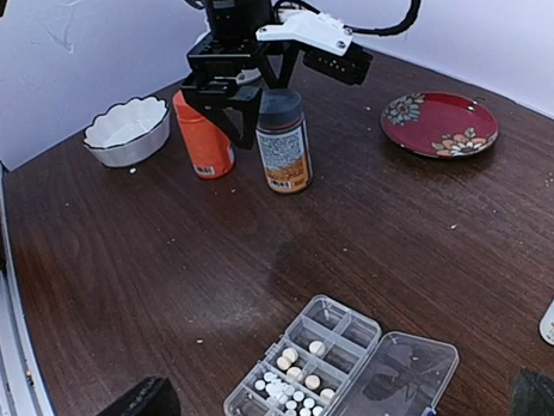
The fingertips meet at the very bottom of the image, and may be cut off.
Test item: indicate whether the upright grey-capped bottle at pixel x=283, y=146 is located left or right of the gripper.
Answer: left
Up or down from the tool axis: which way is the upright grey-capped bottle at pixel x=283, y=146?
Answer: down
